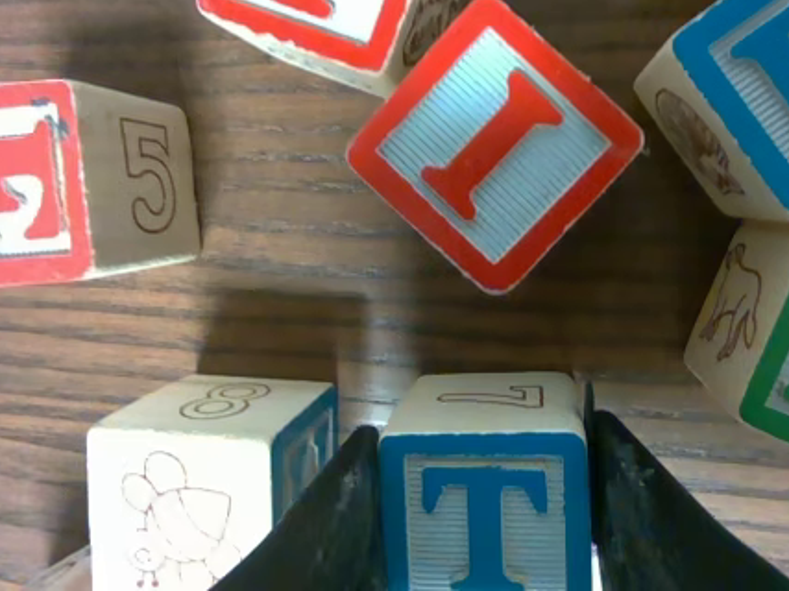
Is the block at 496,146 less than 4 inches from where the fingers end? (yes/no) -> yes
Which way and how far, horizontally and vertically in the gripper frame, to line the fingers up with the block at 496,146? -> right 0.3 centimetres / up 5.1 centimetres
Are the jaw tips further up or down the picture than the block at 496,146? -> down
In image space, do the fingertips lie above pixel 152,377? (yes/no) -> no
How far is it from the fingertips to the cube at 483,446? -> 2.0 centimetres
